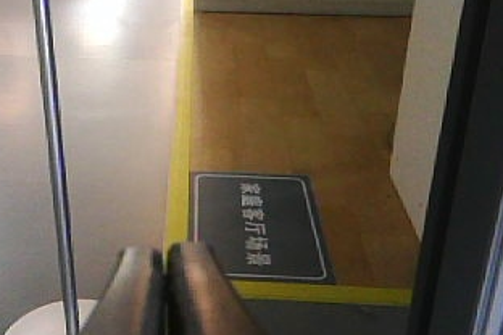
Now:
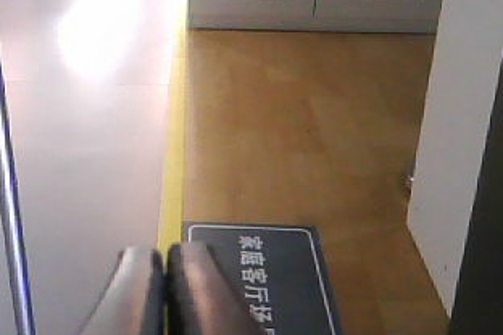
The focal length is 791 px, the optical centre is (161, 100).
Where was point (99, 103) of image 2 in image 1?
[113, 75]
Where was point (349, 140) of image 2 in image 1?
[340, 107]
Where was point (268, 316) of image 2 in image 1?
[265, 245]
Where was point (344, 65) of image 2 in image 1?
[338, 43]
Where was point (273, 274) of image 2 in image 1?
[269, 213]
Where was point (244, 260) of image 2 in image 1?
[244, 202]
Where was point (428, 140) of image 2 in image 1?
[407, 97]
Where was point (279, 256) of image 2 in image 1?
[275, 199]
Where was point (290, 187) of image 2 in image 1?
[287, 145]
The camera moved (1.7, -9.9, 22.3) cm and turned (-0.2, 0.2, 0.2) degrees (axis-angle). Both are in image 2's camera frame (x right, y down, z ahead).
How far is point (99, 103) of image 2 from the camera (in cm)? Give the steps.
In image 1: (113, 75)
Lens distortion: small
Corrected for the turn = (113, 75) rotated by (0.2, -0.2, -0.2) degrees = (110, 72)
Shift in y = 72 - 103 = -31 px
Pixels from centre = 72 - 100 = -28 px
Depth = (focal length * move down - pixels from centre * move ahead) / shift = (791 * (-9.9) - (-28) * 22.3) / (-31) = (-7830.9 - (-624.4)) / (-31) = -7206.5 / (-31) = 232.5 cm
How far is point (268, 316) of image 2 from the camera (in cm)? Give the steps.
In image 1: (265, 245)
Lens distortion: small
Corrected for the turn = (265, 245) rotated by (0.2, -0.2, -0.2) degrees = (263, 242)
Shift in y = 242 - 316 = -74 px
Pixels from centre = 242 - 100 = 142 px
Depth = (focal length * move down - pixels from centre * move ahead) / shift = (791 * (-9.9) - 142 * 22.3) / (-74) = (-7830.9 - 3166.6) / (-74) = -10997.5 / (-74) = 148.6 cm
